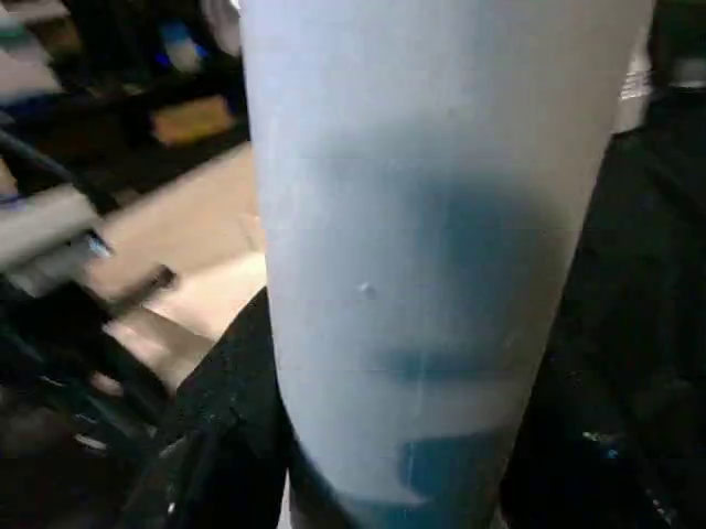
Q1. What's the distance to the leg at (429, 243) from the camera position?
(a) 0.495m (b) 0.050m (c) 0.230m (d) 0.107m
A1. b

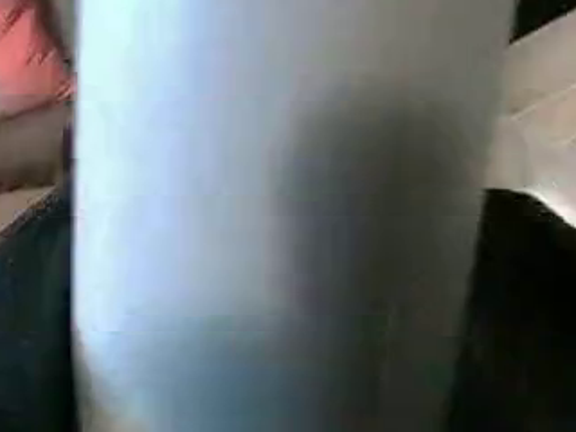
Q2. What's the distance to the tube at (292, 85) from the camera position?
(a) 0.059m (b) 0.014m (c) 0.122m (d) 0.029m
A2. a

